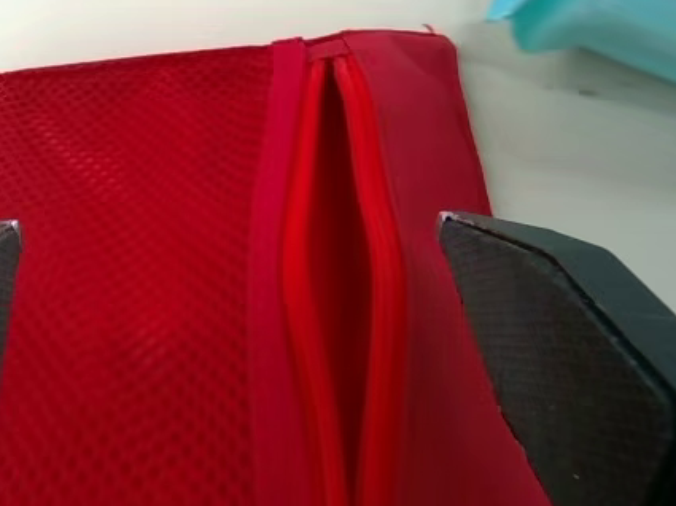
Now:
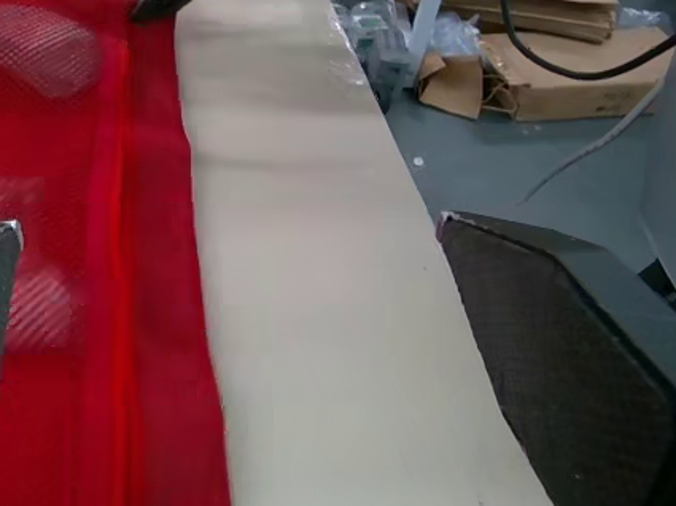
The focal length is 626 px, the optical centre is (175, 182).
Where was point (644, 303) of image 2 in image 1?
on the gripper
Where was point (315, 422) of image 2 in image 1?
out of view
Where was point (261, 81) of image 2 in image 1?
out of view
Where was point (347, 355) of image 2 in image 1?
out of view
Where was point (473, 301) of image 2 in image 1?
on the gripper
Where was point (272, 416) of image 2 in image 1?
out of view
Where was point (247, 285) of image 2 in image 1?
out of view
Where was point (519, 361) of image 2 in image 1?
on the gripper
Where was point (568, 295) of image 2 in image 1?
on the gripper
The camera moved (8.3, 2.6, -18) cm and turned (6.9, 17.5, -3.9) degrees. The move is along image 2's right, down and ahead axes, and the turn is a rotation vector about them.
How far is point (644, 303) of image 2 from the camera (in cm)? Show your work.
In image 1: it moves with the camera, so can't triangulate
Estimated depth ~ 6.6 cm
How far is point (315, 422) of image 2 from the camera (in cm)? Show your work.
In image 1: out of view, so can't triangulate
Estimated depth ~ 25.1 cm
